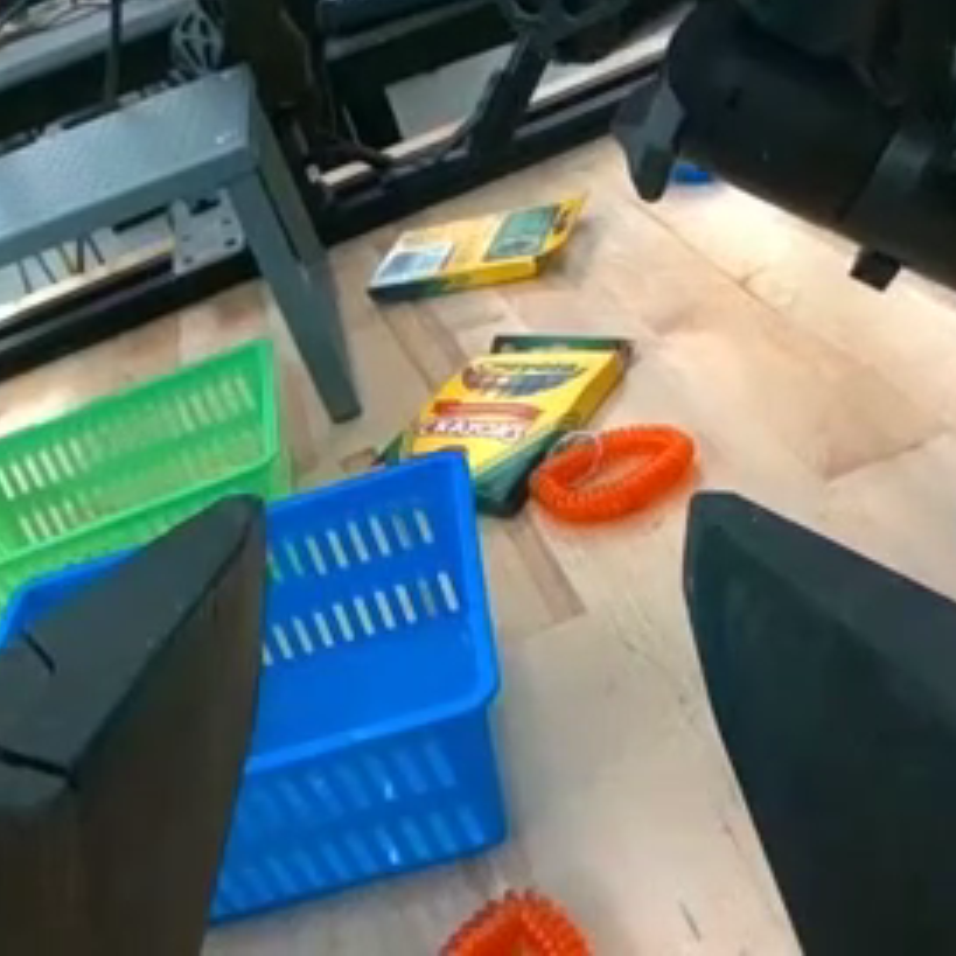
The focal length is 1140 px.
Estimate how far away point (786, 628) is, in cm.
8.6
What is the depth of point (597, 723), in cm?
30.6
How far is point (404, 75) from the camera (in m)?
1.081
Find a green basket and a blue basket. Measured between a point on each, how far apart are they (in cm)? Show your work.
Green basket: pixel (71, 488), depth ≈ 49.0 cm
Blue basket: pixel (376, 786), depth ≈ 26.4 cm
Gap in the image plane ≈ 13.8 cm
Depth gap = 49.0 − 26.4 = 22.6 cm
Distance = √(gap in the image plane² + depth gap²) = √(13.8² + 22.6²) = 26.5 cm
